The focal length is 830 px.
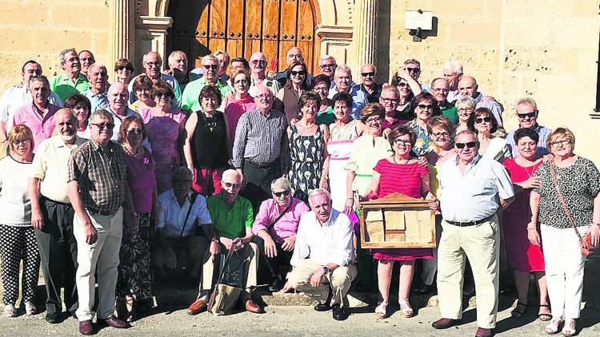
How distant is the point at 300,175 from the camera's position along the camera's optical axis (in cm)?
707

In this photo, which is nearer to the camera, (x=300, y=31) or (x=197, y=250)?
(x=197, y=250)

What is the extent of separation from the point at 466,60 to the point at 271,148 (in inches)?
129

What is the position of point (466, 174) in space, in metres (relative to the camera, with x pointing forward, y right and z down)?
(6.05, 1.22, 0.04)

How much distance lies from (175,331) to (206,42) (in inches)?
166

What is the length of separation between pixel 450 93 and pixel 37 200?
13.2ft

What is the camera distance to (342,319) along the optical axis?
6357mm

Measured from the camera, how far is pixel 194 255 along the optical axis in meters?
6.54

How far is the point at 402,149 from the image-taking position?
636 centimetres

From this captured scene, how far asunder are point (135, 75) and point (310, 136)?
259cm

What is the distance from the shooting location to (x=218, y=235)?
21.9 ft

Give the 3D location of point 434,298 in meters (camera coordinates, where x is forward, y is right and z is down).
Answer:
(6.77, 1.10, 1.07)

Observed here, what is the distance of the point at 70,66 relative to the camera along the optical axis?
739 centimetres

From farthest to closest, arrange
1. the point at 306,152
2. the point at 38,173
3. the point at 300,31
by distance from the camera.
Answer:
the point at 300,31
the point at 306,152
the point at 38,173

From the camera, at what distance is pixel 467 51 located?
9298mm

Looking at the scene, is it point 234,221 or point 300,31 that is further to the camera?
point 300,31

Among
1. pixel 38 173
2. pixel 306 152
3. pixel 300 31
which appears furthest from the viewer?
pixel 300 31

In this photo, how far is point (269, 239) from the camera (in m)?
6.65

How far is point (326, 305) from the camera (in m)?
6.56

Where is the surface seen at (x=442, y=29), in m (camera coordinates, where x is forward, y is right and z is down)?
(9.25, 1.60, -1.56)

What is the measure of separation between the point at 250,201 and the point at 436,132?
1690 mm

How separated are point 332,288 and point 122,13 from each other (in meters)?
4.02
